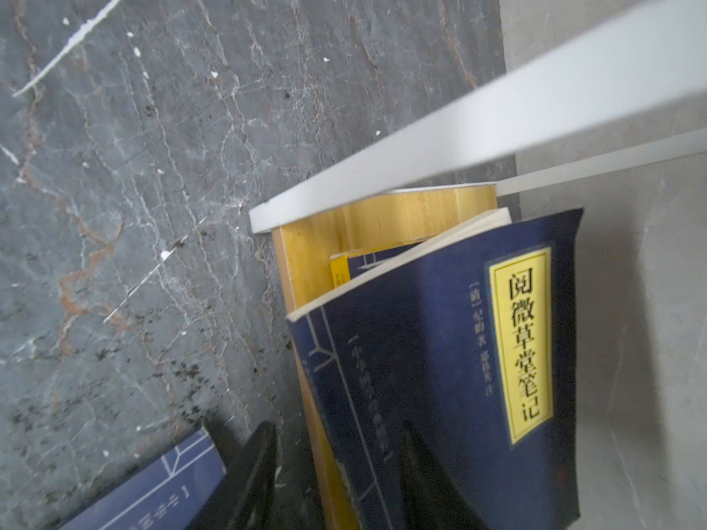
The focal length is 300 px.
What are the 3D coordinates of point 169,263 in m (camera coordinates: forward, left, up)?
(0.138, 0.089, 0.001)

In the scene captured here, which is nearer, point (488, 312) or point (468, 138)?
point (468, 138)

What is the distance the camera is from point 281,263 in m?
0.14

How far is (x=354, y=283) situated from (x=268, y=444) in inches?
2.11

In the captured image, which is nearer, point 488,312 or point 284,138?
point 488,312

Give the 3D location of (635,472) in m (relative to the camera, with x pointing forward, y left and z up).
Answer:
(0.333, -0.298, -0.206)

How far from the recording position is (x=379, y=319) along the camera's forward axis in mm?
111

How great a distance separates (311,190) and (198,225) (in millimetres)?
77

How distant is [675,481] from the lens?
0.31m

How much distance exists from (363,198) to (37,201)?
13.1 centimetres

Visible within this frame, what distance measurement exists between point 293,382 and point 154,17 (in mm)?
191

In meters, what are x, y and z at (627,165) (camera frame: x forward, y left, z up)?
(0.195, -0.169, 0.057)

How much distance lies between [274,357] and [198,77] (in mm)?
146

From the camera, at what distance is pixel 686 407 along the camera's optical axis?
0.982 ft

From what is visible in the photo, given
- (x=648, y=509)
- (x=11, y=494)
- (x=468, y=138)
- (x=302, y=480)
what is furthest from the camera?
(x=648, y=509)

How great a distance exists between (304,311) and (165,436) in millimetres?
101

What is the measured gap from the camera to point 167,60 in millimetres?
141

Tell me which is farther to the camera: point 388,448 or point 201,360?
point 201,360

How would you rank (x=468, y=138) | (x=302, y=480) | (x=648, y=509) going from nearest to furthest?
(x=468, y=138) → (x=302, y=480) → (x=648, y=509)

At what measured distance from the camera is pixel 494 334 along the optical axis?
0.14 meters

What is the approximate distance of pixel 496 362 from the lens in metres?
0.15

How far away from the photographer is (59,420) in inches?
4.41

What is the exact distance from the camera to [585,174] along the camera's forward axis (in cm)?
21.1
